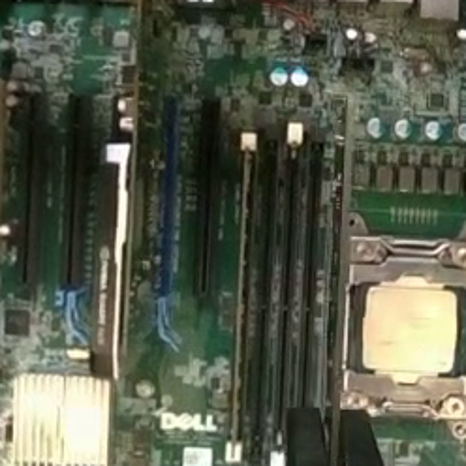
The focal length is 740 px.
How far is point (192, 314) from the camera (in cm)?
34.7
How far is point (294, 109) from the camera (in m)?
0.34
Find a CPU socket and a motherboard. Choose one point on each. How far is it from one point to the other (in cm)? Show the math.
CPU socket: pixel (416, 337), depth ≈ 34.0 cm
Motherboard: pixel (203, 224), depth ≈ 34.4 cm
Difference across the image ≈ 11.1 cm
Depth difference = 34.4 − 34.0 = 0.4 cm
Distance = √(difference across the image² + depth difference²) = √(11.1² + 0.4²) = 11.1 cm
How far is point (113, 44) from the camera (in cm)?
34.5
